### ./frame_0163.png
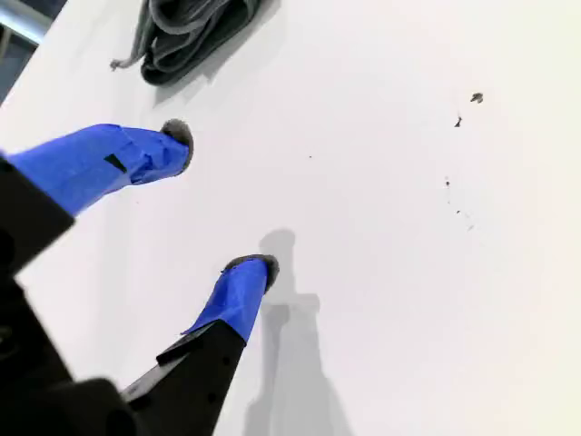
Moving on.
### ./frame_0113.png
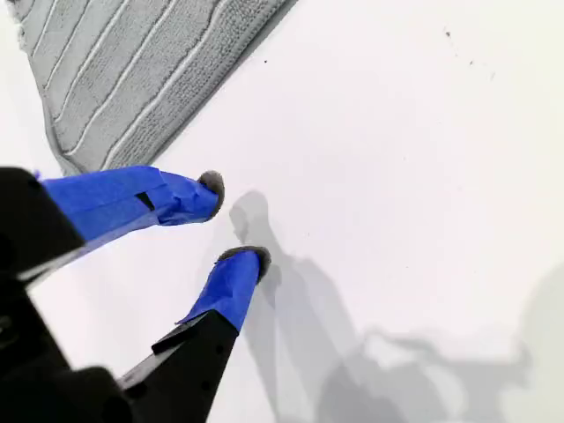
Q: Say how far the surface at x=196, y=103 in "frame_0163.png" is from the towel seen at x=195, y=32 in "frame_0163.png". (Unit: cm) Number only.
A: 4.6
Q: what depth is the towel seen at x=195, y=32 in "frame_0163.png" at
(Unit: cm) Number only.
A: 27.5
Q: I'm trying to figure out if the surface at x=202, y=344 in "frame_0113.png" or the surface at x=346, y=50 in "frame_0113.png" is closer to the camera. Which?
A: surface at x=202, y=344 in "frame_0113.png"
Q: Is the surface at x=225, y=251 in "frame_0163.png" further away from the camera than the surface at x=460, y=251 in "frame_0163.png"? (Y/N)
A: Y
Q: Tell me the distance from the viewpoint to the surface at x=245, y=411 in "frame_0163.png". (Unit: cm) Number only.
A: 16.8
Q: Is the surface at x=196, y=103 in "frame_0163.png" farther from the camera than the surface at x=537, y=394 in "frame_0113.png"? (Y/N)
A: Y
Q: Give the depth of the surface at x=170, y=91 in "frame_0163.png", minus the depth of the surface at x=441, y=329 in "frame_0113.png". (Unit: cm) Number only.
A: 19.2
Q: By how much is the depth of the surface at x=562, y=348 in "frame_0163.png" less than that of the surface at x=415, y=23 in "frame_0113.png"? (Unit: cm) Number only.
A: 2.2
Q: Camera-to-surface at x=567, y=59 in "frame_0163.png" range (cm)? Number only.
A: 12.7
